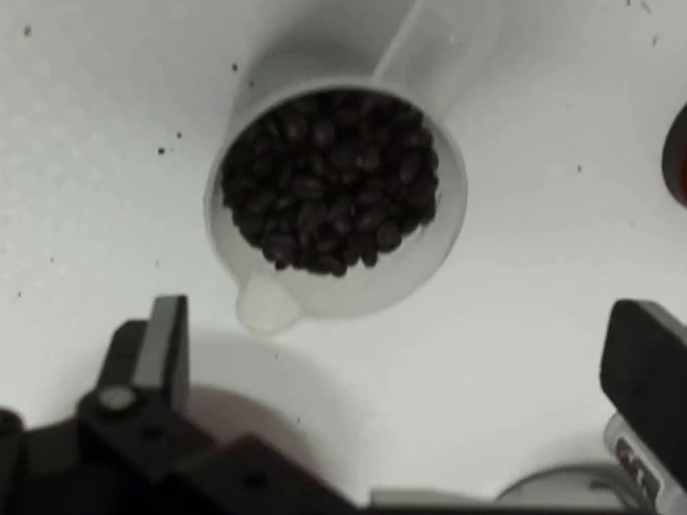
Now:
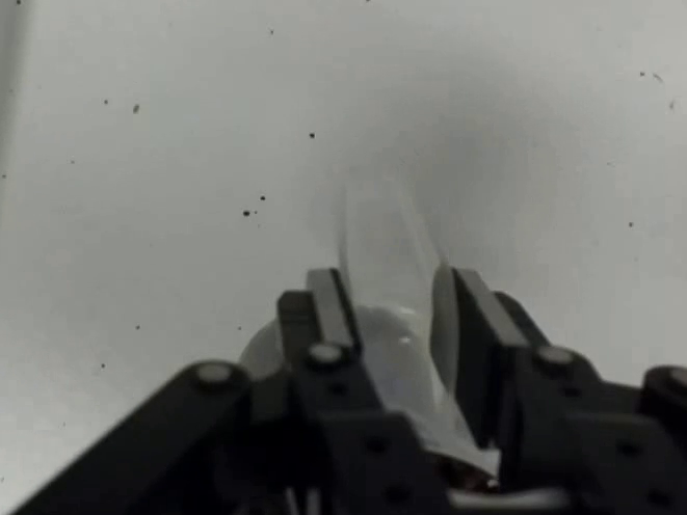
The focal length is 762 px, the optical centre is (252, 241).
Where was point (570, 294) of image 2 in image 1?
[505, 235]
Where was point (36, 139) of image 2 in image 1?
out of view
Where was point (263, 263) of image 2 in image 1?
[182, 201]
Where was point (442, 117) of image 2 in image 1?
[387, 49]
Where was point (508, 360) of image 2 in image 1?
on the gripper
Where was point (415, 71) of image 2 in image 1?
out of view
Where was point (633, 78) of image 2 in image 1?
[616, 6]
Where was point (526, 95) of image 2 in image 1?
[488, 24]
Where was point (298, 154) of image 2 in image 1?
[220, 87]
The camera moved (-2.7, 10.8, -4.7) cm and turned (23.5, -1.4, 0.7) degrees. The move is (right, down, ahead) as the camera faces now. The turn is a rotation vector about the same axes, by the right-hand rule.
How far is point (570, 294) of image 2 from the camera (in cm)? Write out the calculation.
Same point in image 1: (505, 235)
Lens distortion: small
With the camera's turn undone = (505, 235) rotated by (-23.5, 1.4, -0.7) degrees = (551, 563)
Shift in y = 563 − 294 = 269 px
Pixels from centre = 563 − 241 = 322 px
Depth = (focal length × move down − pixels from centre × move ahead) / shift = (762 × 10.8 − 322 × (-4.7)) / 269 = (8229.6 − (-1513.4)) / 269 = 9743 / 269 = 36.2 cm
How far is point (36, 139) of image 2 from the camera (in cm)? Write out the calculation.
Same point in image 1: out of view, so can't triangulate
Estimated depth ≈ 36.1 cm
